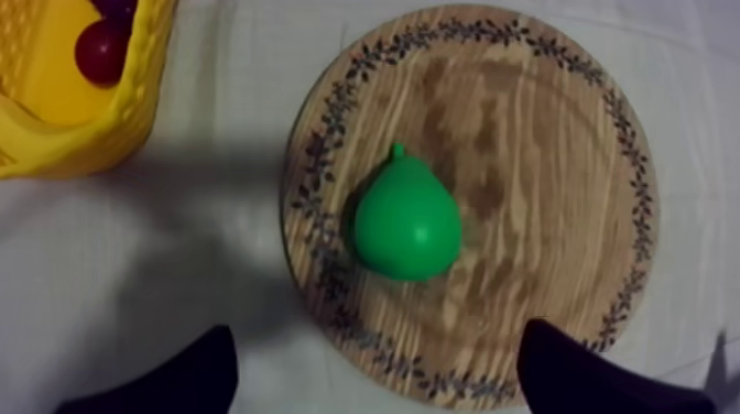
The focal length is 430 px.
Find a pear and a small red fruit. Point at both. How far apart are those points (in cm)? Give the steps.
Pear: pixel (406, 220), depth ≈ 25.5 cm
Small red fruit: pixel (101, 51), depth ≈ 26.4 cm
Gap across the image ≈ 26.3 cm
Depth gap = 26.4 − 25.5 = 0.9 cm
Straight-line distance = √(gap across the image² + depth gap²) = √(26.3² + 0.9²) = 26.3 cm
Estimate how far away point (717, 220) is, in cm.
35.7
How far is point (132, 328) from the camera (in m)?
0.292
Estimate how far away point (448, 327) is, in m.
0.308
